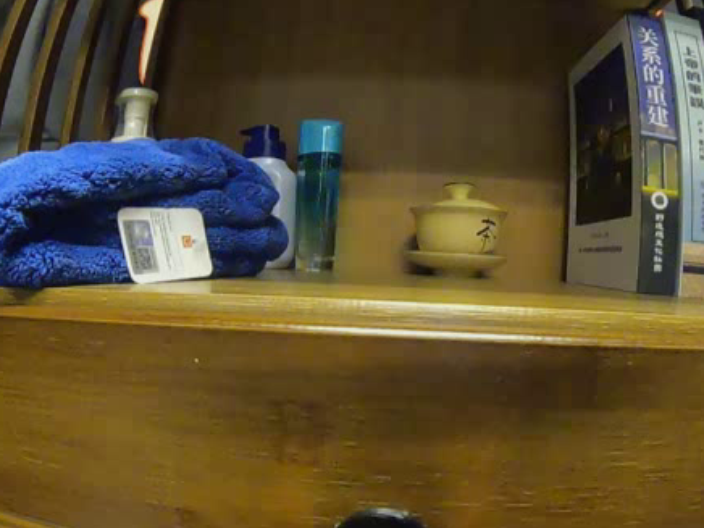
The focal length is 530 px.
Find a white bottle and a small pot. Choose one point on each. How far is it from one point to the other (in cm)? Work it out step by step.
White bottle: pixel (268, 150), depth ≈ 42.5 cm
Small pot: pixel (454, 223), depth ≈ 41.6 cm
Difference in the image plane ≈ 17.6 cm
Depth difference = 42.5 − 41.6 = 0.9 cm
Straight-line distance = √(difference in the image plane² + depth difference²) = √(17.6² + 0.9²) = 17.6 cm
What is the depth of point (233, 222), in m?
0.253
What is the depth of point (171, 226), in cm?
21.3
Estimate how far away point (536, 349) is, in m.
0.141
